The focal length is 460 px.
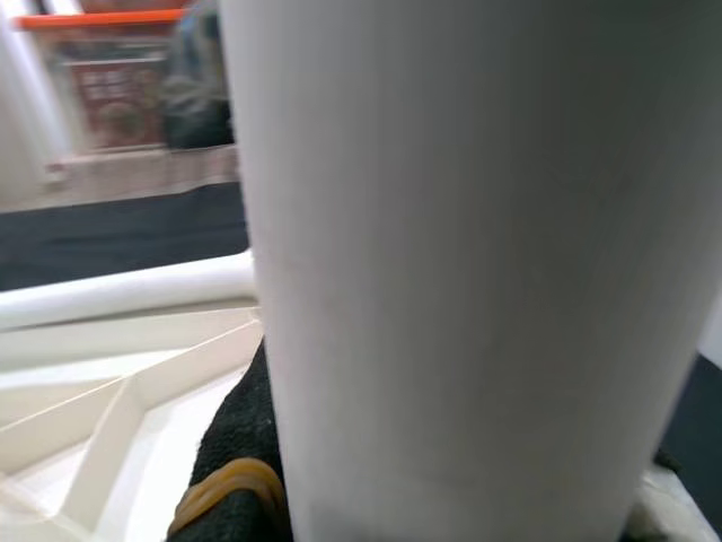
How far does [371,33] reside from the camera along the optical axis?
0.133ft

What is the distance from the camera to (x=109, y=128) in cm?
90.7

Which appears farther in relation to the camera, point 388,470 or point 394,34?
point 388,470

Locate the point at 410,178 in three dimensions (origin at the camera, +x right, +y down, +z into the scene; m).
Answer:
(0.005, -0.008, 0.044)

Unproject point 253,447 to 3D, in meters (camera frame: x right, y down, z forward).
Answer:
(-0.016, 0.027, 0.067)

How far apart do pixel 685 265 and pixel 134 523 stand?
23.0 centimetres

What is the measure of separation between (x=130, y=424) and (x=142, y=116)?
820 mm

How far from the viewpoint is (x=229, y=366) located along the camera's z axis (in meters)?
0.280

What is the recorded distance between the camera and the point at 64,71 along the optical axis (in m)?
0.871

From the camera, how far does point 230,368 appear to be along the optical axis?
0.280 meters

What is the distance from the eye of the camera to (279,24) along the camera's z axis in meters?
0.044

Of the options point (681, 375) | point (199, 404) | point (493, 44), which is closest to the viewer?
point (493, 44)

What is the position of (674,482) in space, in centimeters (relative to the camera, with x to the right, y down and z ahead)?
(4.7, 3.2, 6.8)

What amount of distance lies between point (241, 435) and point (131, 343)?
27.4 cm

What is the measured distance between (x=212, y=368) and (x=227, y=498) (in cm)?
22.7

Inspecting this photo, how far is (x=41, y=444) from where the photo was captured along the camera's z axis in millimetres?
231

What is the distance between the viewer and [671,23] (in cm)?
3.8

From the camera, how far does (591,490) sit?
6.2 centimetres

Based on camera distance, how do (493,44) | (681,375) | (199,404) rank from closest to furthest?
(493,44) → (681,375) → (199,404)

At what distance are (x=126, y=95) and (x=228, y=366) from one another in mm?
812

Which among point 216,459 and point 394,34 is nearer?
point 394,34

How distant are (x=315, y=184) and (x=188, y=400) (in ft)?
0.811

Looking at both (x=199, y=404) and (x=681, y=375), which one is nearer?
(x=681, y=375)
